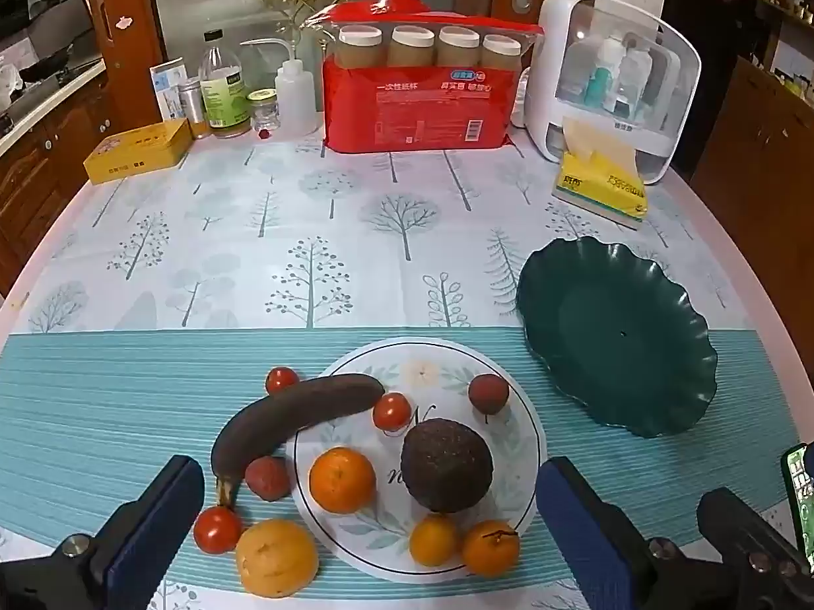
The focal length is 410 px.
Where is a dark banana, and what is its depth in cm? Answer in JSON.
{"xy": [289, 414], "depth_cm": 28.1}
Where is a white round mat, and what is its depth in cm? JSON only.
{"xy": [520, 428], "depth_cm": 30.5}
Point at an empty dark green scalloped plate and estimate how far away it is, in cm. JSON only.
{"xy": [619, 335], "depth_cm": 34.9}
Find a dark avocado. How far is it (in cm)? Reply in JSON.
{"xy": [447, 464], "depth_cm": 23.7}
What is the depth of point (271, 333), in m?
0.361
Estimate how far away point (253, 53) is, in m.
0.509
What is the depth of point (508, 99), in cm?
48.7
